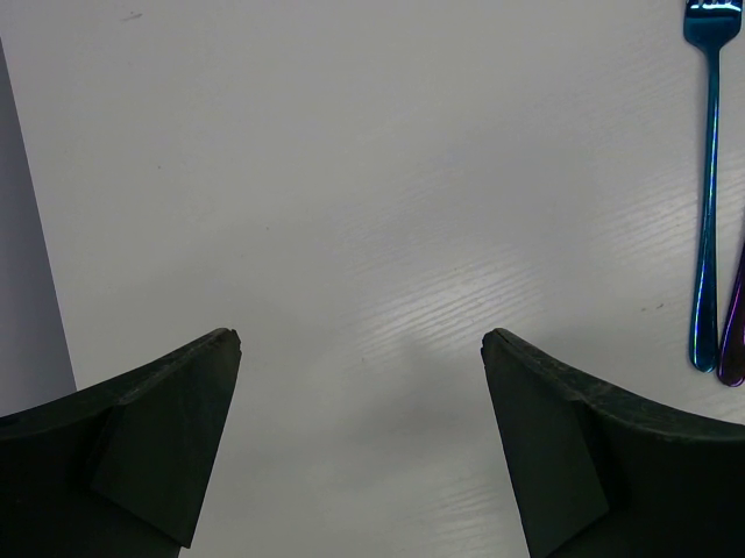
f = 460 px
Along the approach direction, how far is the blue fork @ x=712, y=23 past the fingertips? [mm] A rough figure will do. Digits only. 156
The blue fork @ x=712, y=23 is on the left or the right of the end effector? right
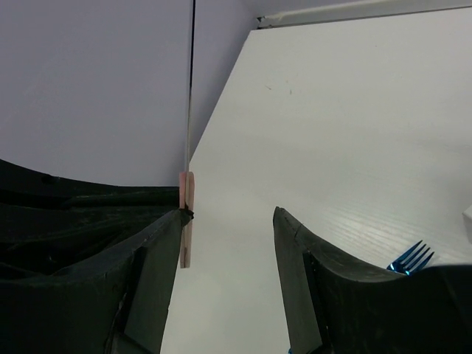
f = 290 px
Along the approach direction, how far is the blue fork @ x=405, y=263 past the fingertips? [mm] A rough figure will do. Digits only. 50
The blue fork @ x=405, y=263 is on the left or the right of the end effector? right
